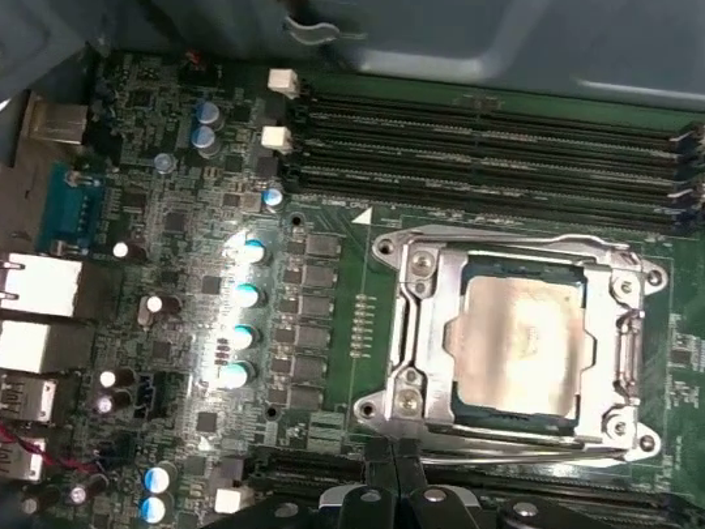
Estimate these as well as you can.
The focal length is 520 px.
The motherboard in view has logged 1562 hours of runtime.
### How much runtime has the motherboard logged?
The motherboard has logged 1562 hours of runtime.

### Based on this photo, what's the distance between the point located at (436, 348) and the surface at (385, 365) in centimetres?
1.9

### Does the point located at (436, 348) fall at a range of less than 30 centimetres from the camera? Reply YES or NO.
YES

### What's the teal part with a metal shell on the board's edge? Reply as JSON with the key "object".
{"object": "port connector"}

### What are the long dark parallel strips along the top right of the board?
Memory (RAM) slots

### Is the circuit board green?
Yes, it's green

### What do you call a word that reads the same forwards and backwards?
A word that reads the same both ways is called a palindrome.

